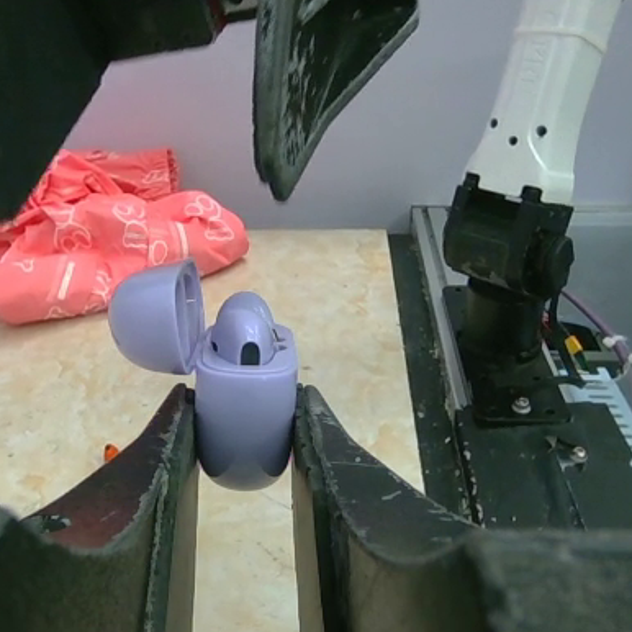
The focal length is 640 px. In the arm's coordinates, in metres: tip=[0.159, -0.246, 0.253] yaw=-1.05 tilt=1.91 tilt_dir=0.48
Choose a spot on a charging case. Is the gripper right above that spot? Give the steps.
Charging case: pixel (244, 401)
Where the gripper would land: (248, 402)
Error right in the picture: about 0.002 m
Error up in the picture: about -0.025 m
Picture right, in the arm's axes = (cos(yaw), sin(yaw)) = (cos(-1.05), sin(-1.05)) = (0.498, -0.867)
Picture up, in the arm's axes = (-sin(yaw), cos(yaw)) = (0.867, 0.498)
Move = error right * picture right + error up * picture up = 0.002 * (0.498, -0.867) + (-0.025) * (0.867, 0.498) = (-0.021, -0.014) m
Goal = tip + move = (0.159, -0.246) + (-0.021, -0.014) = (0.138, -0.260) m
Distance to move = sqrt((-0.021)^2 + (-0.014)^2) = 0.025 m
Lined up (within 0.02 m)? 0.025 >= 0.02, so no
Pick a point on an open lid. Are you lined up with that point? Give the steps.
Open lid: pixel (158, 316)
Where the gripper would land: (248, 402)
Error right in the picture: about -0.013 m
Error up in the picture: about -0.015 m (as if seen from straight overhead; perspective puts the point's pixel above the landing spot)
Picture right, in the arm's axes = (cos(yaw), sin(yaw)) = (cos(-1.05), sin(-1.05)) = (0.498, -0.867)
Picture up, in the arm's axes = (-sin(yaw), cos(yaw)) = (0.867, 0.498)
Move = error right * picture right + error up * picture up = -0.013 * (0.498, -0.867) + (-0.015) * (0.867, 0.498) = (-0.019, 0.004) m
Goal = tip + move = (0.159, -0.246) + (-0.019, 0.004) = (0.140, -0.242) m
Distance to move = sqrt((-0.019)^2 + 0.004^2) = 0.019 m
Lined up (within 0.02 m)? 0.019 < 0.02, so yes
